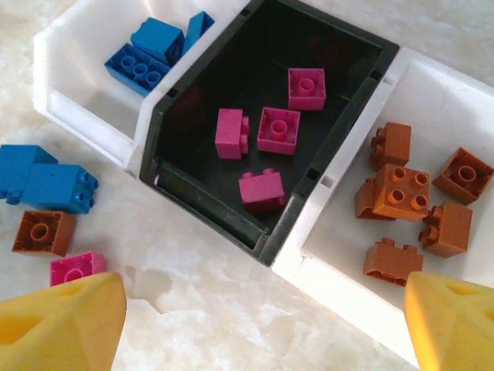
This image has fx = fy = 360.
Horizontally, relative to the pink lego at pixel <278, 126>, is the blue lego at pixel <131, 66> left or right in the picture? left
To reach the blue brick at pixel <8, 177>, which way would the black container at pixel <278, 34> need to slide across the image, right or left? left
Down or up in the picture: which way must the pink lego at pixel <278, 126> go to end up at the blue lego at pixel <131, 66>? up
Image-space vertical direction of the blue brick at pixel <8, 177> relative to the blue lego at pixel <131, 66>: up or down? down
